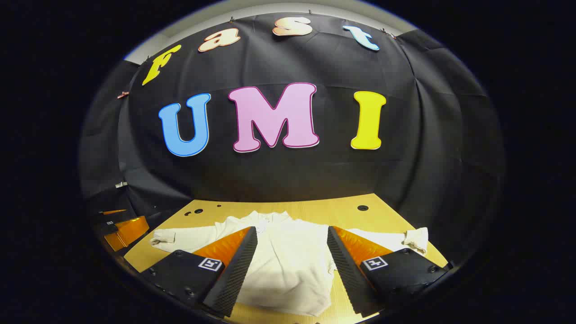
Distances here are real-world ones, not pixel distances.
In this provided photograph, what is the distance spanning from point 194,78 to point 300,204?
87.9cm

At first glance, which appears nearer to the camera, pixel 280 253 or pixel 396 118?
pixel 280 253

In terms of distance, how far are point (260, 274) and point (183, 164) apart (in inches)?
27.19

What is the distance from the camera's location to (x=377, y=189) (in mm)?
704

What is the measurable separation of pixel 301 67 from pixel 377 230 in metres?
0.762

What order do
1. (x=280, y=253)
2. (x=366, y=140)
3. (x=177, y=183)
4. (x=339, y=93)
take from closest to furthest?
(x=280, y=253) < (x=339, y=93) < (x=366, y=140) < (x=177, y=183)

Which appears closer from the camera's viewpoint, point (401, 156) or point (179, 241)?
point (179, 241)

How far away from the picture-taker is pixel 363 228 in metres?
0.432

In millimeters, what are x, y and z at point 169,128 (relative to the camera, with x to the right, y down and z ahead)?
(-573, -206, 493)

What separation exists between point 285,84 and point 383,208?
0.736 m

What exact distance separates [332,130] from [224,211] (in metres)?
0.672

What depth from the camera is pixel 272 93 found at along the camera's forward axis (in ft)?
1.657

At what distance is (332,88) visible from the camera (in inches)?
19.60

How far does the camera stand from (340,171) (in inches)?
26.12

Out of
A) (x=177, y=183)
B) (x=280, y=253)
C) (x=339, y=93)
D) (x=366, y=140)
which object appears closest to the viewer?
(x=280, y=253)

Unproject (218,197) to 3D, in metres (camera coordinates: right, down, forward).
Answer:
(-0.399, 0.203, 0.735)

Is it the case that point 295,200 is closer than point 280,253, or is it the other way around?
point 280,253

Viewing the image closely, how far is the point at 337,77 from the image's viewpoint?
472mm

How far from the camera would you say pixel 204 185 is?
69.4 cm

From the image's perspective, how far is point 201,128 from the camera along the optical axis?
0.530 m

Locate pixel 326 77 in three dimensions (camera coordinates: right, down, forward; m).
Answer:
(0.156, -0.411, 0.476)

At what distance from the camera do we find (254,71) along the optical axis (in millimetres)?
456

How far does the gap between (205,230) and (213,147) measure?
0.417 metres
